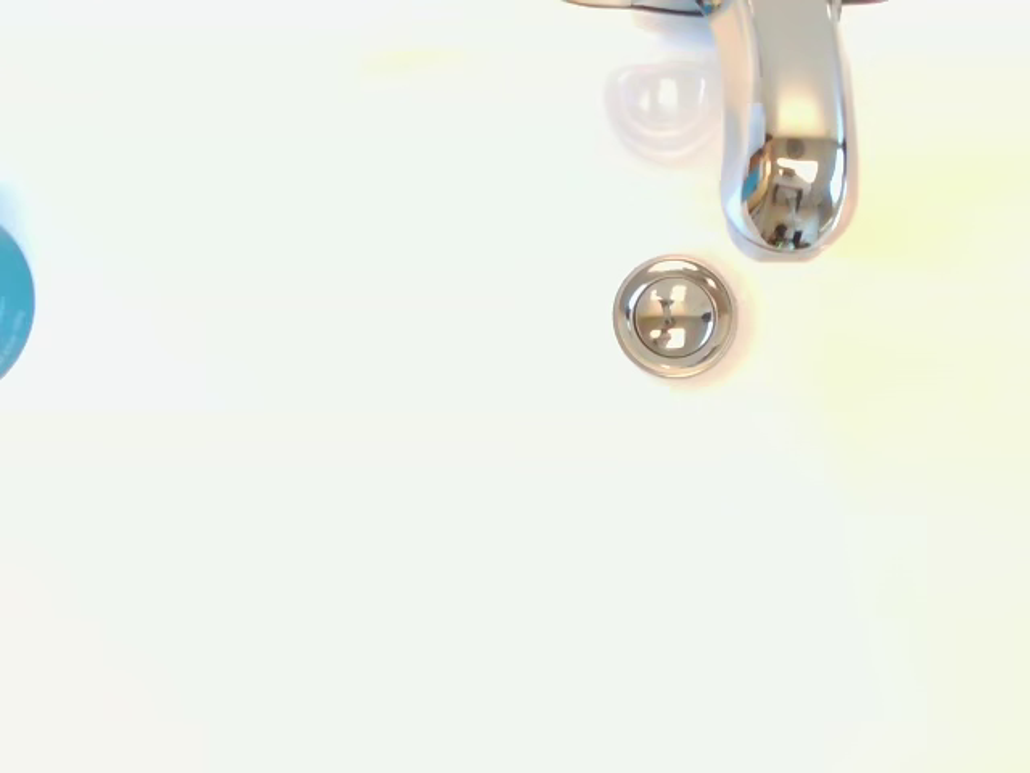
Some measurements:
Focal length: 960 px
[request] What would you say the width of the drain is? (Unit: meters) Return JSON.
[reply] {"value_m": 0.058}
